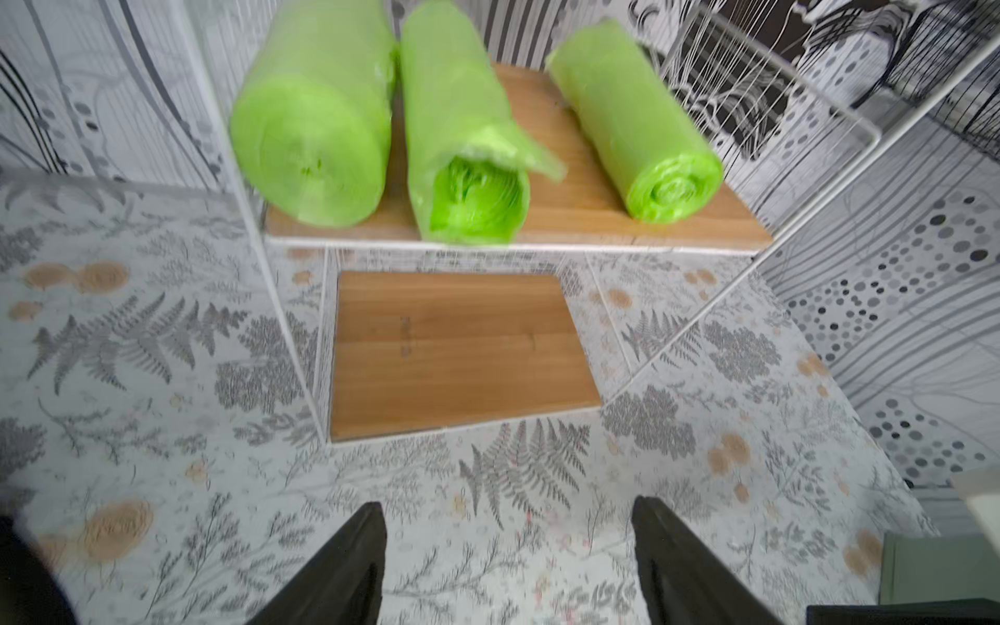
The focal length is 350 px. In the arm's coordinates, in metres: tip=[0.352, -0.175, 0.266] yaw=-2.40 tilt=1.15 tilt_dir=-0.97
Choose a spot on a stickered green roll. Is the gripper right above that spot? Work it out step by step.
Stickered green roll: pixel (474, 154)
Where the gripper would land: (414, 575)
Gap right in the picture ≈ -0.023 m (as if seen from straight overhead; perspective puts the point's pixel right of the landing spot)
Gap up in the picture ≈ 0.095 m
Picture right, in the arm's axes = (cos(yaw), sin(yaw)) = (cos(-2.40), sin(-2.40)) = (-0.737, -0.675)
Picture up, in the arm's axes = (-sin(yaw), cos(yaw)) = (0.675, -0.737)
Move = gap right * picture right + gap up * picture up = -0.023 * (-0.737, -0.675) + 0.095 * (0.675, -0.737) = (0.081, -0.054) m
New position = tip + move = (0.352, -0.175) + (0.081, -0.054) = (0.433, -0.229) m
Distance to move = sqrt(0.081^2 + (-0.054)^2) = 0.097 m
Lined up (within 0.02 m)? 0.097 >= 0.02, so no
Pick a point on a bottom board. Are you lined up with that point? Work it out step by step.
Bottom board: pixel (456, 348)
Where the gripper would land: (414, 575)
Gap right in the picture ≈ 0.015 m
Gap up in the picture ≈ 0.198 m
Picture right, in the arm's axes = (cos(yaw), sin(yaw)) = (cos(-2.40), sin(-2.40)) = (-0.737, -0.675)
Picture up, in the arm's axes = (-sin(yaw), cos(yaw)) = (0.675, -0.737)
Move = gap right * picture right + gap up * picture up = 0.015 * (-0.737, -0.675) + 0.198 * (0.675, -0.737) = (0.123, -0.156) m
New position = tip + move = (0.352, -0.175) + (0.123, -0.156) = (0.475, -0.331) m
Distance to move = sqrt(0.123^2 + (-0.156)^2) = 0.199 m
Lined up (within 0.02 m)? 0.199 >= 0.02, so no
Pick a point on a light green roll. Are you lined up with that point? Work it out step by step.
Light green roll: pixel (661, 163)
Where the gripper would land: (414, 575)
Gap right in the picture ≈ 0.072 m
Gap up in the picture ≈ 0.145 m
Picture right, in the arm's axes = (cos(yaw), sin(yaw)) = (cos(-2.40), sin(-2.40)) = (-0.737, -0.675)
Picture up, in the arm's axes = (-sin(yaw), cos(yaw)) = (0.675, -0.737)
Move = gap right * picture right + gap up * picture up = 0.072 * (-0.737, -0.675) + 0.145 * (0.675, -0.737) = (0.045, -0.155) m
New position = tip + move = (0.352, -0.175) + (0.045, -0.155) = (0.397, -0.330) m
Distance to move = sqrt(0.045^2 + (-0.155)^2) = 0.161 m
Lined up (within 0.02 m)? 0.161 >= 0.02, so no
